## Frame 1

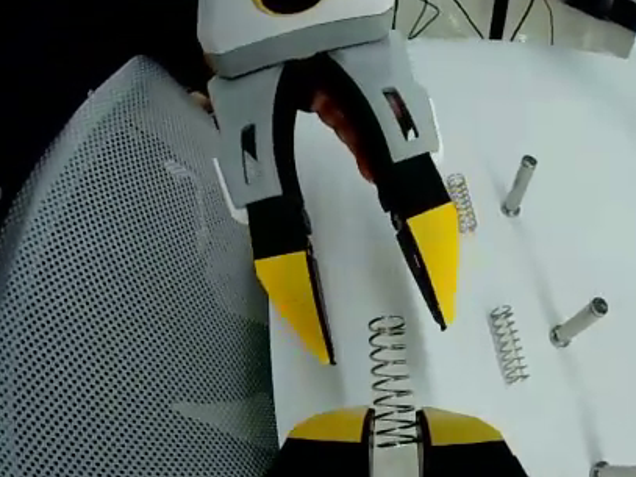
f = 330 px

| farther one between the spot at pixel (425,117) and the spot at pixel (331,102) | The spot at pixel (331,102). |
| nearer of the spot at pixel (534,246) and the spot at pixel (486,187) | The spot at pixel (534,246). |
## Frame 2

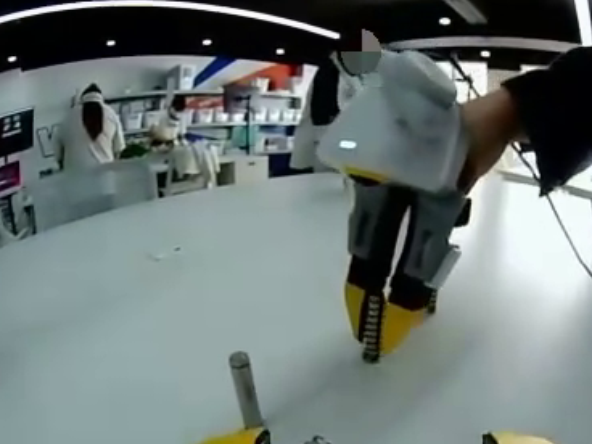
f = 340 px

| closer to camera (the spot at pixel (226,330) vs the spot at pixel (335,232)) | The spot at pixel (226,330). |
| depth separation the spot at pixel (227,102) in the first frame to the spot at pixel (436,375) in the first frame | 5 cm. |
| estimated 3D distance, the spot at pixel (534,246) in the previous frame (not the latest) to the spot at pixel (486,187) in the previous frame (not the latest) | 8 cm. |
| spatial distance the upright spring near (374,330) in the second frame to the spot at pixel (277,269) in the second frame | 23 cm. |
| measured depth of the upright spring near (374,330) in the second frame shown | 24 cm. |
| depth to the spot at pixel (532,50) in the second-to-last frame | 44 cm. |
